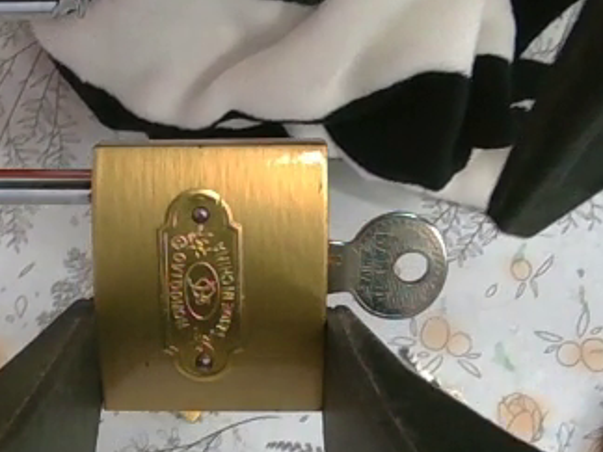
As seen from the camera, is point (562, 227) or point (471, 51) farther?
point (562, 227)

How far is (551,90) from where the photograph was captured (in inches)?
4.14

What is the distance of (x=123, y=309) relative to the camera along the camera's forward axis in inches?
5.24

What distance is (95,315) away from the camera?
0.436 feet

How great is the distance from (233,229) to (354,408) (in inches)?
1.50

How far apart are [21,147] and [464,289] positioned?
194mm

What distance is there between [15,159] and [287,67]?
13.6cm

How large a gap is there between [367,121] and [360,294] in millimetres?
157

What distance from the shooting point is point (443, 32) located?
0.271 meters

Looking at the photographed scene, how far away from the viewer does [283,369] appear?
0.138 m

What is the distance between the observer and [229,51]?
273 millimetres

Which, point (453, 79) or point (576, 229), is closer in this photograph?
point (453, 79)

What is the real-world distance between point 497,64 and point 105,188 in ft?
0.628

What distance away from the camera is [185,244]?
0.432ft

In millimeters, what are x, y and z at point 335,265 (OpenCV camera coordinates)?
(6, 7, 142)

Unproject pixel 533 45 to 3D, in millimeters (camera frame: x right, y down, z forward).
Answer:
(97, -76, 347)

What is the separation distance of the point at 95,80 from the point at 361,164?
10.4 centimetres

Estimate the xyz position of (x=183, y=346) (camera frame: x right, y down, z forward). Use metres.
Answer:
(-0.020, 0.021, 0.136)

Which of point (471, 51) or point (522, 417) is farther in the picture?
point (522, 417)

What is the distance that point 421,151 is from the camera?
29.1 cm

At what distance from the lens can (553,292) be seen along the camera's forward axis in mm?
324
